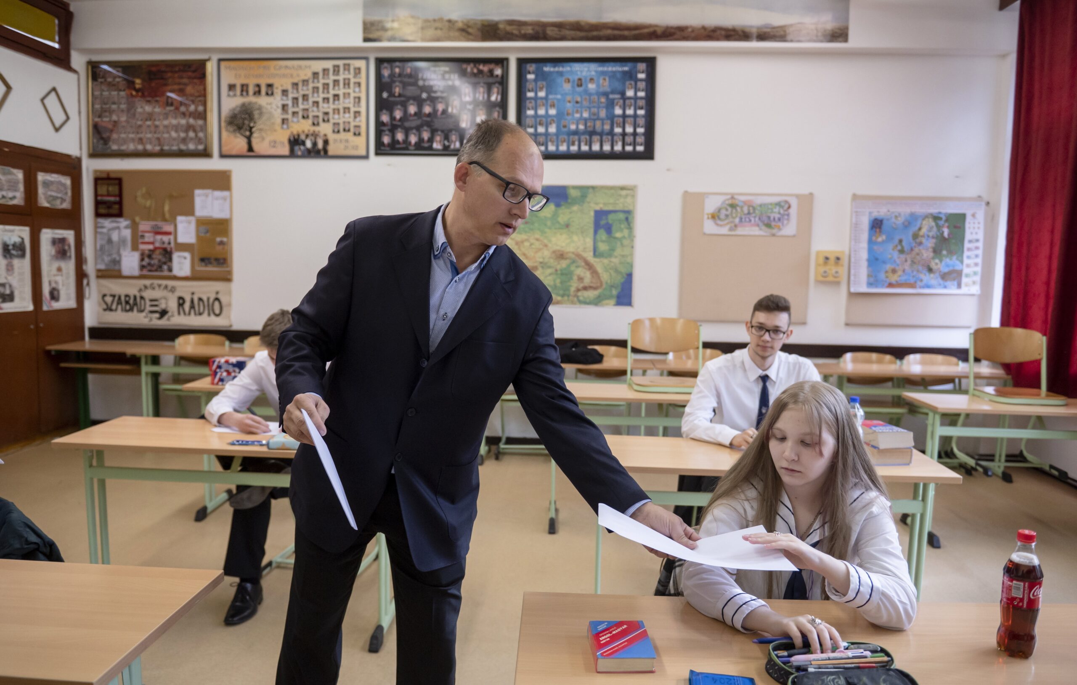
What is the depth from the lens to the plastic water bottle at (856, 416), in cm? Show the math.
Edges: (849, 397), (863, 436)
Physical span across the view ≈ 14.9 cm
Apparent span = √((863 − 849)² + (436 − 397)²) = 41 px
Focal length ≈ 660 px
Depth = focal length × physical span / apparent span = 660 × 14.9 / 41 = 239.9 cm
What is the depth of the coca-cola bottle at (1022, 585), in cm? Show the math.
Edges: (1027, 529), (1015, 656)
Physical span across the view ≈ 22.0 cm
Apparent span = √((1027 − 1015)² + (656 − 529)²) = 128 px
Depth = focal length × physical span / apparent span = 660 × 22.0 / 128 = 113.4 cm
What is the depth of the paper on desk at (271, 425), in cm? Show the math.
Edges: (211, 428), (280, 428)
Physical span across the view ≈ 27.6 cm
Apparent span = 280 − 211 = 69 px
Depth = focal length × physical span / apparent span = 660 × 27.6 / 69 = 264.0 cm
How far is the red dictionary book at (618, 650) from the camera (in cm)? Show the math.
Edges: (590, 647), (653, 647)
Physical span across the view ≈ 10.6 cm
Apparent span = 653 − 590 = 63 px
Depth = focal length × physical span / apparent span = 660 × 10.6 / 63 = 111.0 cm
